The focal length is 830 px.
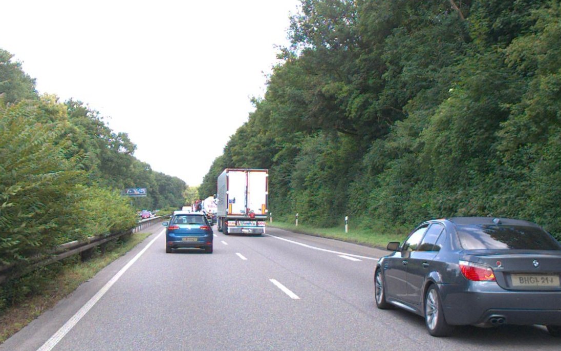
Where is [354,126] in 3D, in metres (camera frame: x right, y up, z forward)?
(5.42, 3.37, 61.59)

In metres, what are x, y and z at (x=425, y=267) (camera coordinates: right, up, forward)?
(1.92, -1.17, 11.24)

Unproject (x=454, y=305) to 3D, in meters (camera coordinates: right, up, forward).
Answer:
(1.97, -1.40, 9.55)

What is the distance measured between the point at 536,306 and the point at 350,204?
163ft

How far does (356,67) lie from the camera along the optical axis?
56172mm

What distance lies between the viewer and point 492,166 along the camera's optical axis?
107 ft

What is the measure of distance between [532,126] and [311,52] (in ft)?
126

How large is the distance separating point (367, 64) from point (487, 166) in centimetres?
2439

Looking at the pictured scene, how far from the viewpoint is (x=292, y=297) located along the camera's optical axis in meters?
14.7

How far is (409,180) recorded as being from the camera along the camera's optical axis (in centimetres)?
4464

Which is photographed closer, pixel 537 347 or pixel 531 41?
pixel 537 347

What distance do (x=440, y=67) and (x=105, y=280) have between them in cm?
2490

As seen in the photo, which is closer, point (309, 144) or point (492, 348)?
point (492, 348)

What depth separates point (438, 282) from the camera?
34.6 feet

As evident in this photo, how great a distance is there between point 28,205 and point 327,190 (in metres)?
54.2

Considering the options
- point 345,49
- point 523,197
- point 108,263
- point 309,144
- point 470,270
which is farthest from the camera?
point 309,144

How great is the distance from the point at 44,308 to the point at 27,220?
1.37 meters

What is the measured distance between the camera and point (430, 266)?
10.9 metres

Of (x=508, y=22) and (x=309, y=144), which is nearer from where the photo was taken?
(x=508, y=22)

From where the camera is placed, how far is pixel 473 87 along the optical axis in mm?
31687

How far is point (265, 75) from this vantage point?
193 ft

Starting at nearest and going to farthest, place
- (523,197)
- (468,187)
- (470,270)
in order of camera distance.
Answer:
1. (470,270)
2. (523,197)
3. (468,187)

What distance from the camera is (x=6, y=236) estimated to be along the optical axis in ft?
33.6
